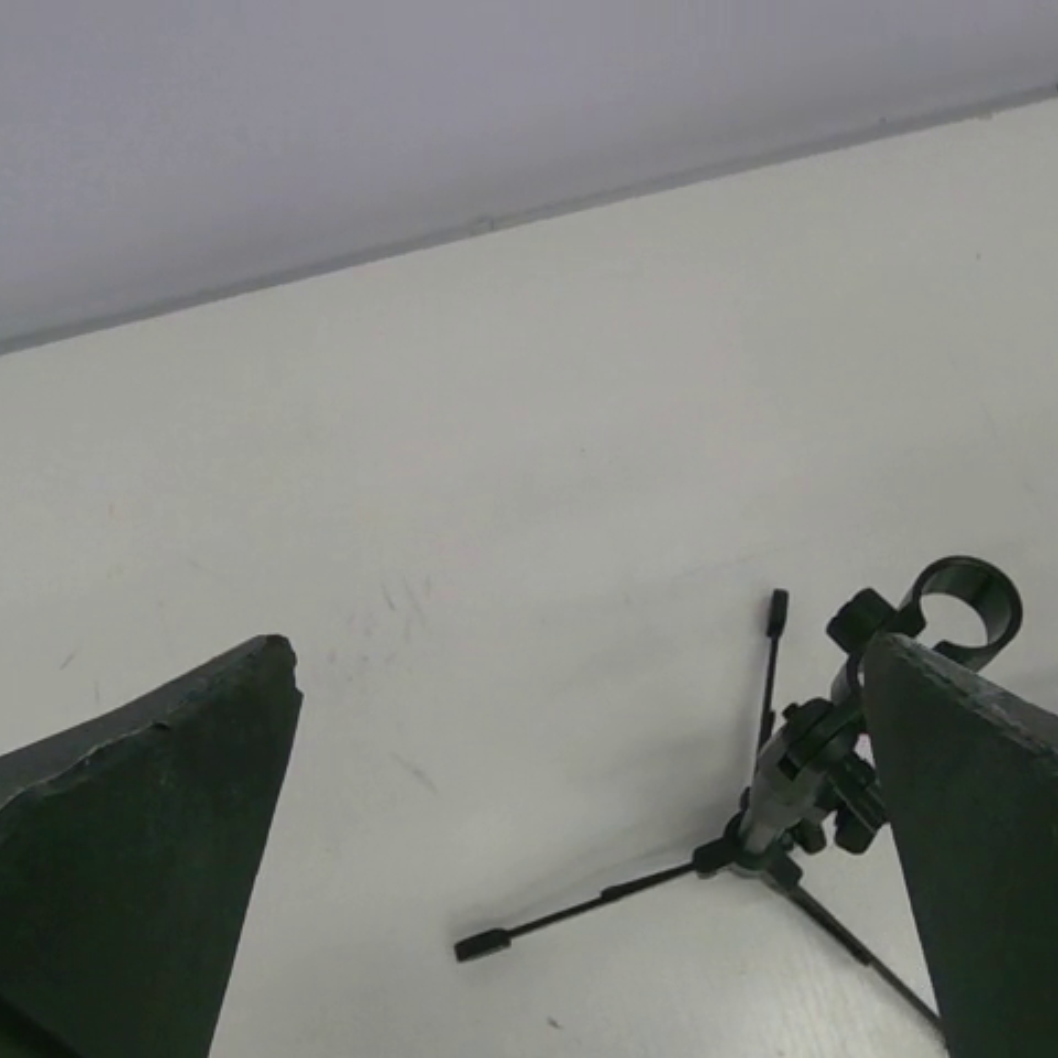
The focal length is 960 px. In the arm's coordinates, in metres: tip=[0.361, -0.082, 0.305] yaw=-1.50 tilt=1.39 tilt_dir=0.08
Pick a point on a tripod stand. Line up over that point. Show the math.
Tripod stand: pixel (812, 781)
Where the gripper would land: (621, 919)
Offset right in the image ≈ 0.052 m
Offset up in the image ≈ 0.009 m
Image right, in the arm's axes = (cos(yaw), sin(yaw)) = (cos(-1.50), sin(-1.50)) = (0.071, -0.997)
Image up, in the arm's axes = (-sin(yaw), cos(yaw)) = (0.997, 0.071)
Move = offset right * image right + offset up * image up = 0.052 * (0.071, -0.997) + 0.009 * (0.997, 0.071) = (0.013, -0.051) m
Target = tip + move = (0.361, -0.082) + (0.013, -0.051) = (0.374, -0.133) m
Distance to move = sqrt(0.013^2 + (-0.051)^2) = 0.053 m
Already lined up (within 0.02 m)? 0.053 >= 0.02, so no
